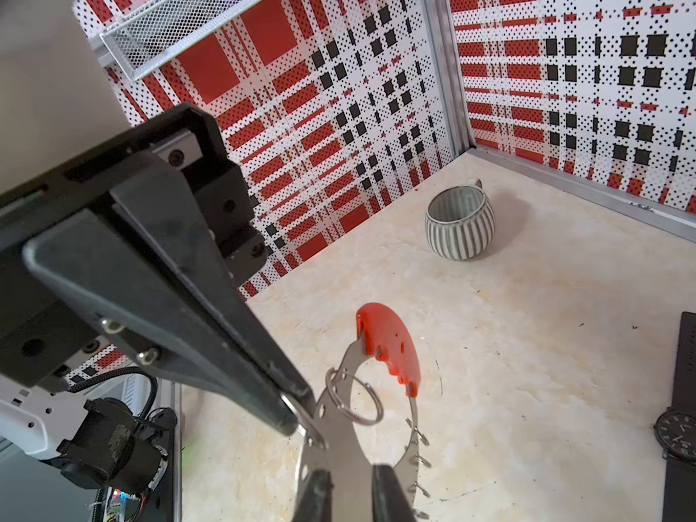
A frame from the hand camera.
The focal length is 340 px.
Operator: If someone dragged the striped cup to the black wristwatch, would that drag bring the object closer to the camera or farther from it?
A: farther
B: closer
Robot: B: closer
Operator: To bring the striped cup to the black wristwatch, is the motion to the right or to the left in the image?
A: left
B: right
Robot: B: right
